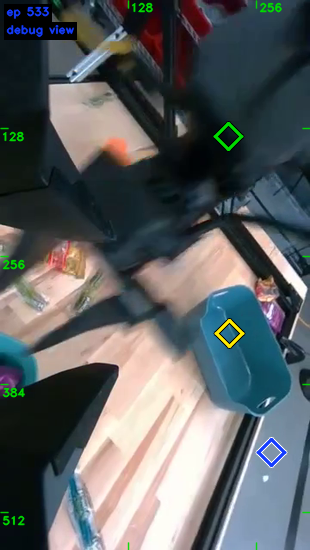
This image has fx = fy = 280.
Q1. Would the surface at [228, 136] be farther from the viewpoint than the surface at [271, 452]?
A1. no

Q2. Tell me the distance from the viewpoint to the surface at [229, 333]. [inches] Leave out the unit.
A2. 22.2

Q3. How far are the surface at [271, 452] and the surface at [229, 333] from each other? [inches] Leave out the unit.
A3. 59.6

